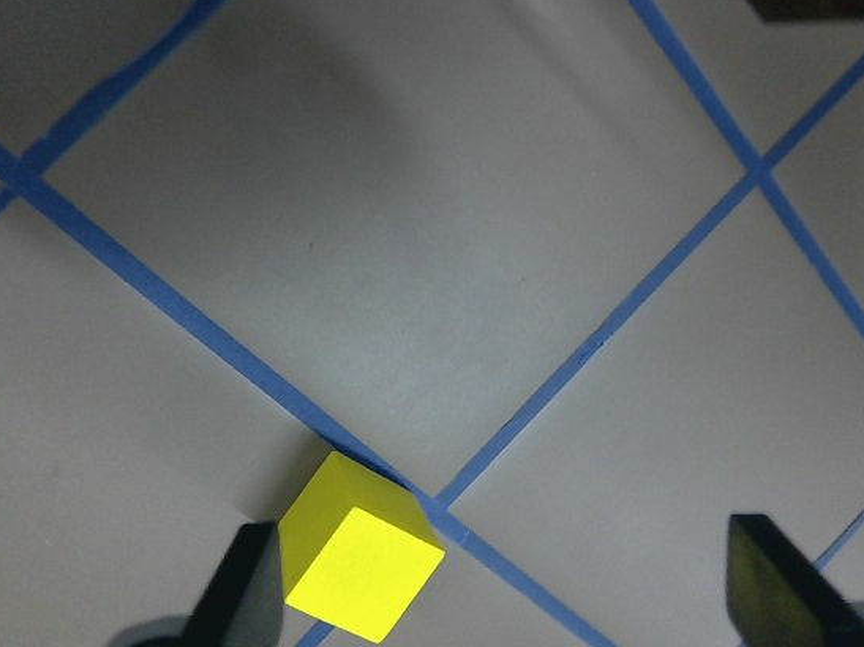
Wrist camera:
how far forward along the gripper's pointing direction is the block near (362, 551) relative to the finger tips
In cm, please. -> 14.1
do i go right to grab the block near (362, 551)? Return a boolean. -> False
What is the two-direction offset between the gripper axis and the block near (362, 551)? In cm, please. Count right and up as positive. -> [-4.7, -7.8]
